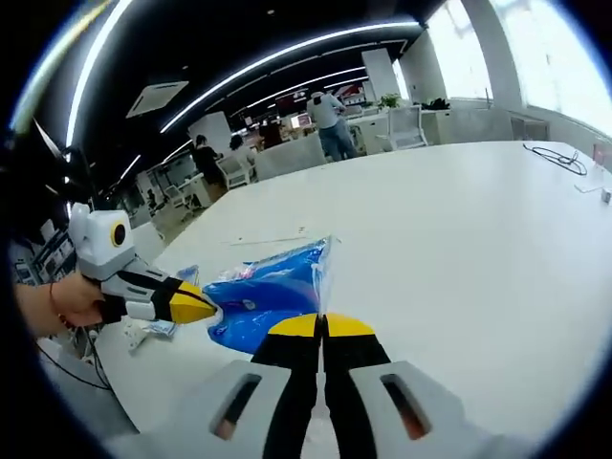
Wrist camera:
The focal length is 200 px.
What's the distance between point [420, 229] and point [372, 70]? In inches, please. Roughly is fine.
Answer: 234
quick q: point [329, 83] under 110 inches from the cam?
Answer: Nope.
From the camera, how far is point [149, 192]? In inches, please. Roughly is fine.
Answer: 162
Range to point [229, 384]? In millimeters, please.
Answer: 43
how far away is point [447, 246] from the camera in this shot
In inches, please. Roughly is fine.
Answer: 12
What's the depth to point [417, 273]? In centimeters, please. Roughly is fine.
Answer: 28
